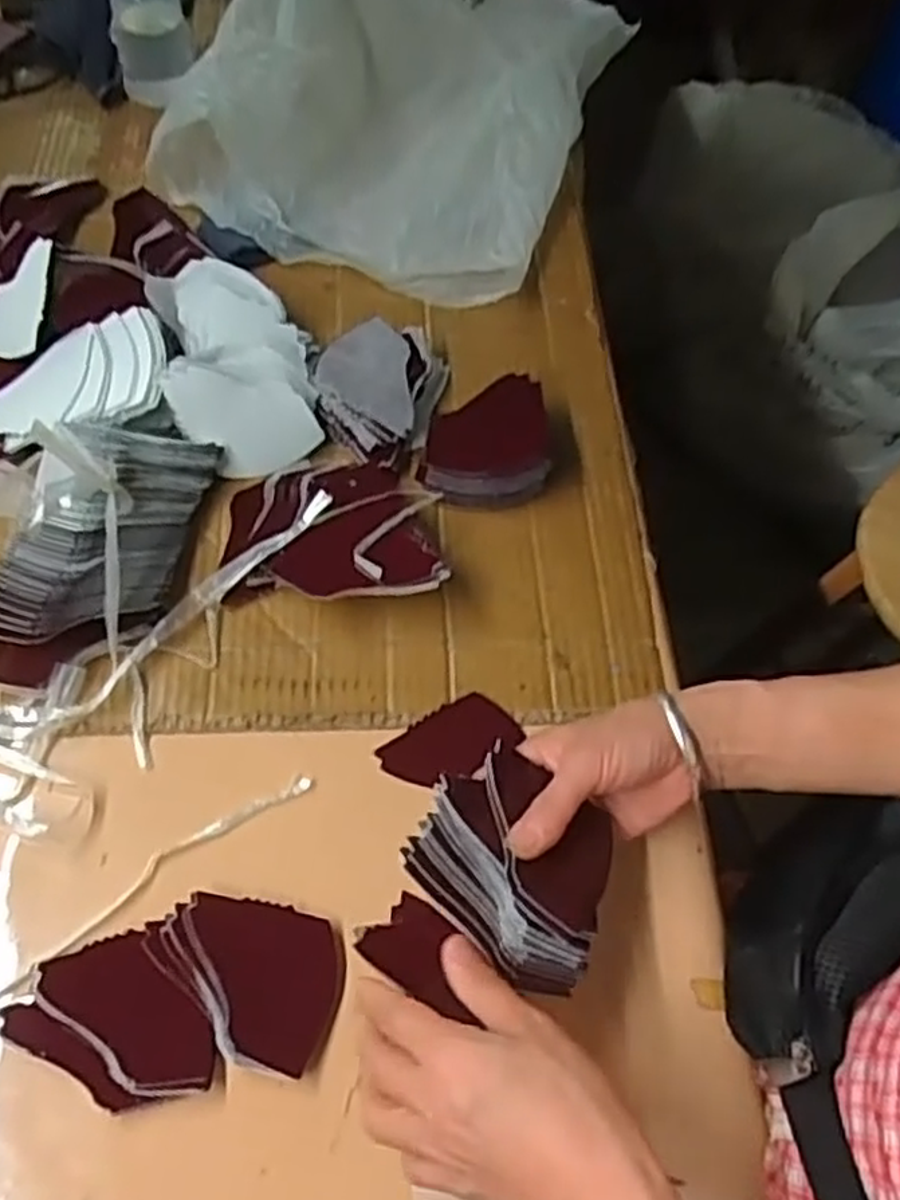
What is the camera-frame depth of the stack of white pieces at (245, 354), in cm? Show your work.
Edge pixels: (209, 256), (255, 480)
Actual size across the line of sight ≈ 16.3 cm
Size in pixels = √((255 - 209)² + (480 - 256)²) = 229 px
Focal length ≈ 910 px
Distance = focal length · actual size / size in pixels = 910 · 16.3 / 229 = 64.8 cm
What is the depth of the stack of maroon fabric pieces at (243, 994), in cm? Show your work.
Edge pixels: (148, 951), (345, 951)
Actual size across the line of sight ≈ 10.2 cm
Size in pixels = 345 - 148 = 197 px
Distance = focal length · actual size / size in pixels = 910 · 10.2 / 197 = 47.1 cm
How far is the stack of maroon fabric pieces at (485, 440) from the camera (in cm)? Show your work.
Edge pixels: (420, 462), (553, 461)
Actual size across the line of sight ≈ 9.2 cm
Size in pixels = √((553 - 420)² + (462 - 461)²) = 133 px
Distance = focal length · actual size / size in pixels = 910 · 9.2 / 133 = 62.9 cm
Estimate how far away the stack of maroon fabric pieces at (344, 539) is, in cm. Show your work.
Edge pixels: (221, 563), (443, 555)
Actual size across the line of sight ≈ 14.5 cm
Size in pixels = √((443 - 221)² + (563 - 555)²) = 222 px
Distance = focal length · actual size / size in pixels = 910 · 14.5 / 222 = 59.4 cm
